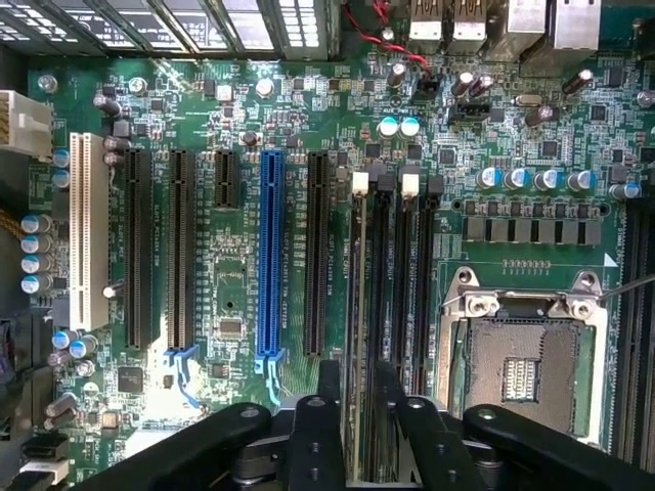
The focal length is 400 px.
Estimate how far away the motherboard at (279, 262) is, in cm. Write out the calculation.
Physical size ≈ 26.7 cm
Edges: (32, 264), (622, 260)
Size in pixels = √((622 − 32)² + (264 − 260)²) = 590 px
Depth = focal length × physical size ÷ size in pixels = 400 × 26.7 ÷ 590 = 18.1 cm
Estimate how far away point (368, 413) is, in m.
0.18
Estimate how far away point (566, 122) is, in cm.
17.9
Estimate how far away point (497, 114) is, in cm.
17.9
